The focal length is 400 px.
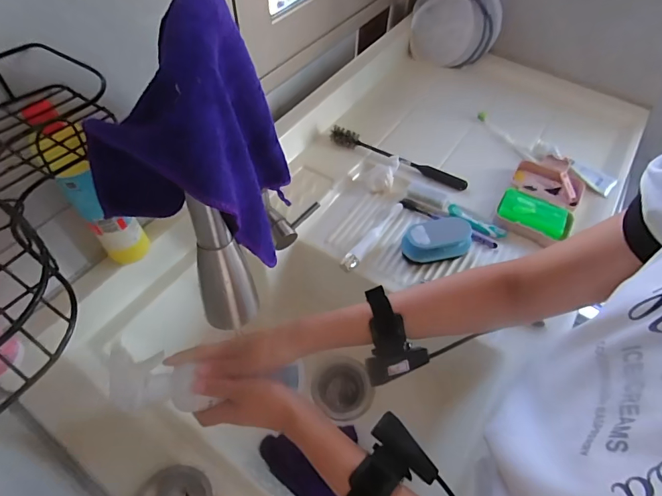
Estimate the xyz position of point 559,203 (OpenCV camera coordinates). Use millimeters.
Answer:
(416, -81, 729)

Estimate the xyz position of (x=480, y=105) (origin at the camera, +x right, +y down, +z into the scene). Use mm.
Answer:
(335, -319, 893)

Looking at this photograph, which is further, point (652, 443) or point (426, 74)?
point (426, 74)

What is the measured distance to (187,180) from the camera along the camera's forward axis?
10.71 inches

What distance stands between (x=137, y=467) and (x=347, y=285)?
0.421 metres

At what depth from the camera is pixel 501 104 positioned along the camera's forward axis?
0.897m

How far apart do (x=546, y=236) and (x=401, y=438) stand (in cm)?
44.7

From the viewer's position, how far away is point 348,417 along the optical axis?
69.9cm

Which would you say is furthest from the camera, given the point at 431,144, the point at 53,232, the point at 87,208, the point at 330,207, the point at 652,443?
the point at 431,144

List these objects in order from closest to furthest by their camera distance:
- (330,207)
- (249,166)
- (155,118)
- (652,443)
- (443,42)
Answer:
1. (652,443)
2. (155,118)
3. (249,166)
4. (330,207)
5. (443,42)

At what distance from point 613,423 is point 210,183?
0.291m

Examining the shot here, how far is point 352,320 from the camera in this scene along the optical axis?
439 mm

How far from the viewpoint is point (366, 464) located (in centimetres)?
37.3

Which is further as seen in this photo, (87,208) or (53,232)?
(53,232)

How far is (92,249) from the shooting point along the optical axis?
557mm

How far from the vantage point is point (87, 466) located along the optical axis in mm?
457

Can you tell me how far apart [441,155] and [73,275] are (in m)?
0.669

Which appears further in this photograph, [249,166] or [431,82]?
[431,82]

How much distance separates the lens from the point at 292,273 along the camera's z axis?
0.727 meters

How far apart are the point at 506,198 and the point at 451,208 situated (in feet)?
0.313

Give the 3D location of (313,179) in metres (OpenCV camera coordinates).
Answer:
(-0.034, -0.133, 0.771)

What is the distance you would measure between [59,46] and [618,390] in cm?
54.3

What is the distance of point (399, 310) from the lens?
1.398 feet
